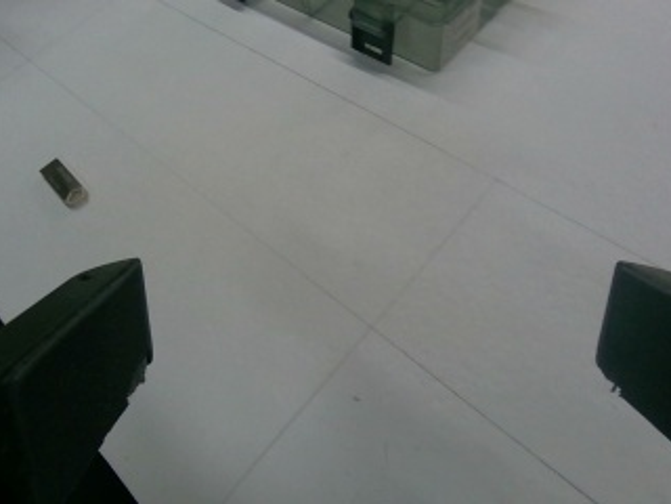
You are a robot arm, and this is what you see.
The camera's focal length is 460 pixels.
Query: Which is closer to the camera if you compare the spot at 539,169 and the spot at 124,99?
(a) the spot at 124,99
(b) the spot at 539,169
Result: (b) the spot at 539,169
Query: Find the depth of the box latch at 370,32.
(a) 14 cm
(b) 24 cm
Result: (b) 24 cm
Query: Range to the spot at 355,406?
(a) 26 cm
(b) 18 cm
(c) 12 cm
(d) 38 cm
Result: (b) 18 cm
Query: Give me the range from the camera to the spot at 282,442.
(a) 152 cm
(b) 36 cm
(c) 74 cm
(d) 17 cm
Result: (d) 17 cm
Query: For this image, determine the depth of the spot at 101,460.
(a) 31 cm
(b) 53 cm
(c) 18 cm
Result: (c) 18 cm
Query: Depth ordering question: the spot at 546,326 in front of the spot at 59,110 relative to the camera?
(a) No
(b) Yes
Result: (b) Yes
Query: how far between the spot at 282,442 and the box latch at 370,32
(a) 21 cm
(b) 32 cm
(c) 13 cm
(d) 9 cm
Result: (a) 21 cm
